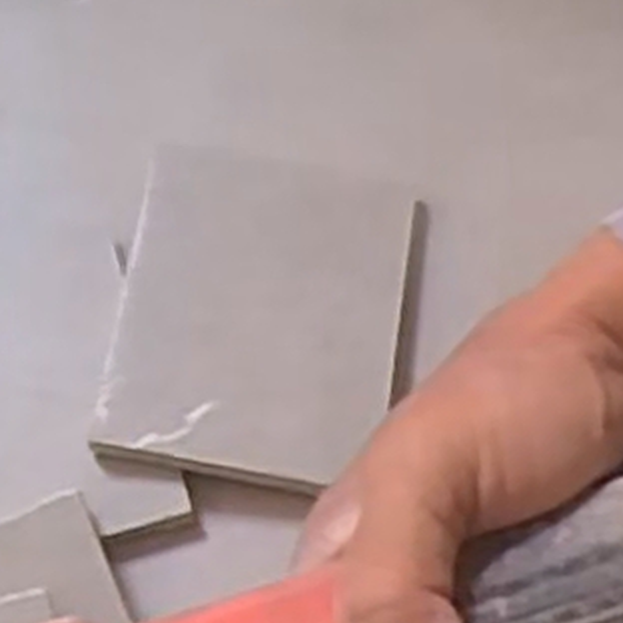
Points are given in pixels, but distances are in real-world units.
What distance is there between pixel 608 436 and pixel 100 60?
290 millimetres

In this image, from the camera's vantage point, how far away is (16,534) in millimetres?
437

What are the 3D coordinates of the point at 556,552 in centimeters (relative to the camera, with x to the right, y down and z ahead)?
(5.0, 4.9, 29.7)

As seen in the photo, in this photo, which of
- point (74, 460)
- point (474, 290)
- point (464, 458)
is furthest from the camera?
point (474, 290)

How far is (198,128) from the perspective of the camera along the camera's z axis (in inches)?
20.45

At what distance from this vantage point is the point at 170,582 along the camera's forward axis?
461mm

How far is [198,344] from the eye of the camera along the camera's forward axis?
1.541 ft

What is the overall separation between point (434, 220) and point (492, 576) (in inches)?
9.33

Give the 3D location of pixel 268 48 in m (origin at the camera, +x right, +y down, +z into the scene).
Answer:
(-0.016, -0.098, 0.541)

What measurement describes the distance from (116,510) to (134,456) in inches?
0.70

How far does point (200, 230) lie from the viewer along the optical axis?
489 millimetres

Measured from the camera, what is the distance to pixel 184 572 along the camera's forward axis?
46.2 centimetres

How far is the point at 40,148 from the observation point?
517 mm

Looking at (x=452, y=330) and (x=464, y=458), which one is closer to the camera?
(x=464, y=458)

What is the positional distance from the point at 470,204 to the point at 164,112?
11.4 centimetres

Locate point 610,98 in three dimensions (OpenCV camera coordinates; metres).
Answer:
(0.111, -0.079, 0.545)

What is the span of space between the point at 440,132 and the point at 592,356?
0.759 feet

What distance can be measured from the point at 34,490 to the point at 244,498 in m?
0.067

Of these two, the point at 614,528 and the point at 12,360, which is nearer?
the point at 614,528

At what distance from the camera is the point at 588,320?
317 millimetres

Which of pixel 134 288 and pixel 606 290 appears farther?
pixel 134 288

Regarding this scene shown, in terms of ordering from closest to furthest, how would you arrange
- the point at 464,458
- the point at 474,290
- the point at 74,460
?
1. the point at 464,458
2. the point at 74,460
3. the point at 474,290

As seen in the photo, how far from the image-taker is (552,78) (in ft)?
1.793
